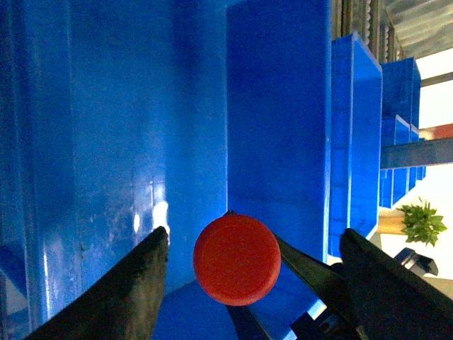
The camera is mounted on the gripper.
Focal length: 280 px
**width check, the red button seen at column 236, row 253 vs 3 inches: is it wider
A: Yes B: No**
B

**How far back from the lens is the red button seen at column 236, row 253?
A: 9.8 inches B: 4.8 inches C: 1.1 inches D: 2.3 inches**
B

